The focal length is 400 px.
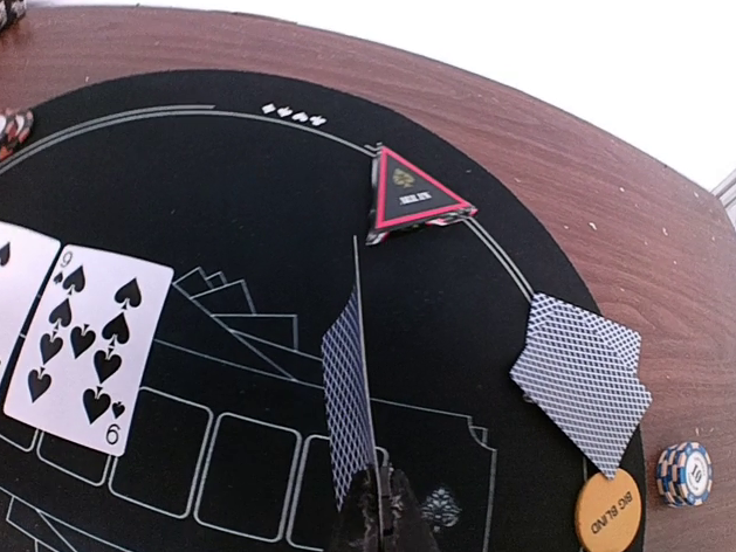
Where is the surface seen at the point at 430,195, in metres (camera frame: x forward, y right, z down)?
(0.212, 0.034, -0.044)

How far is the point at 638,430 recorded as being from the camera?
183 millimetres

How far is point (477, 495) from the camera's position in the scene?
0.149 meters

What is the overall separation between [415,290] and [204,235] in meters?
0.106

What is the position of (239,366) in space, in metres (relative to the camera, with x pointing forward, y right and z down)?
(0.153, -0.052, 0.037)

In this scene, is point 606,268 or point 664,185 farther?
point 664,185

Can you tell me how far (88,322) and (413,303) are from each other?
0.491 feet

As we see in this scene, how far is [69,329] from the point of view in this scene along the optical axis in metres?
0.137

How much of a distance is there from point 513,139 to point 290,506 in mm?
290

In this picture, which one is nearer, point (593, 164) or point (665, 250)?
point (665, 250)

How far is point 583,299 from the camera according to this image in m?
0.219

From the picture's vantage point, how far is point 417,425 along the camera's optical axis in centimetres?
15.9

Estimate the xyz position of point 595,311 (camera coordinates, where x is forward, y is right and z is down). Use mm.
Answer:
(217, 140, 22)

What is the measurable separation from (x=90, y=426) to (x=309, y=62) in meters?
0.278

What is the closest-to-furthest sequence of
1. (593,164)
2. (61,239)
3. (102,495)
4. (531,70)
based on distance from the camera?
(102,495)
(61,239)
(593,164)
(531,70)

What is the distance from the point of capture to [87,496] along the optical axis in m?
0.109

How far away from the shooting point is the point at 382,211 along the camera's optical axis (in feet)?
0.650

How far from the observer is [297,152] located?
0.219m

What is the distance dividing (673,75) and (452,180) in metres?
0.308

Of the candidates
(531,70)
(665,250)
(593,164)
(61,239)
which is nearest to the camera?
(61,239)

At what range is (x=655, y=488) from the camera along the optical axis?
0.554ft

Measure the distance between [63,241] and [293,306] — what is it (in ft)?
0.399

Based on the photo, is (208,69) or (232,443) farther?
(208,69)
